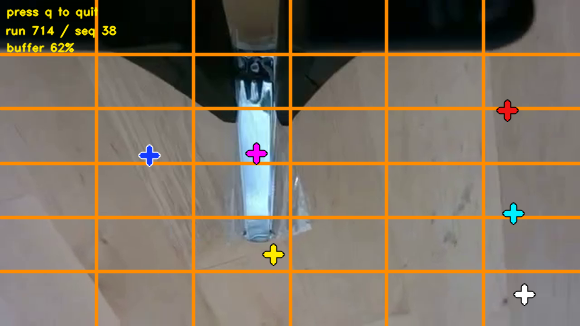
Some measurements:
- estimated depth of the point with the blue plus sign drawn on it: 10.4 centimeters
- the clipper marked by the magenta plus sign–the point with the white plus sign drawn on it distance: 12.2 centimeters
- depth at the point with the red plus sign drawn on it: 9.7 centimeters
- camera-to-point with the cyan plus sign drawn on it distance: 10.9 centimeters
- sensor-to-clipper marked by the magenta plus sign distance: 10.3 centimeters
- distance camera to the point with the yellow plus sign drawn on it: 11.4 centimeters
